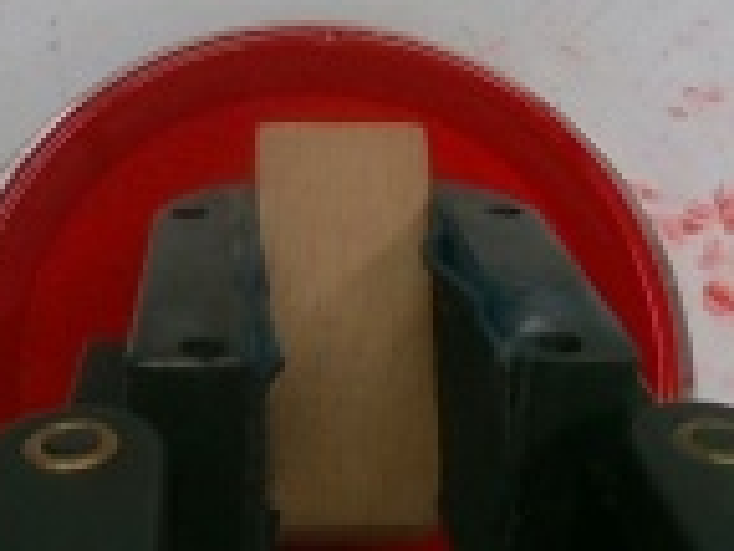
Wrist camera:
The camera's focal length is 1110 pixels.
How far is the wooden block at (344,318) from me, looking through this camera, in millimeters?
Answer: 101 millimeters
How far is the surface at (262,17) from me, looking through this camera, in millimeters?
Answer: 144 millimeters
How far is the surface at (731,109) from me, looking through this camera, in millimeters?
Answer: 145 millimeters
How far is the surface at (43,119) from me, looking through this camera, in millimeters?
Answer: 136 millimeters
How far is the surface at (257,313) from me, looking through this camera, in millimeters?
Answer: 88 millimeters
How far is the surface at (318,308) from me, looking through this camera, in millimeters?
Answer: 100 millimeters
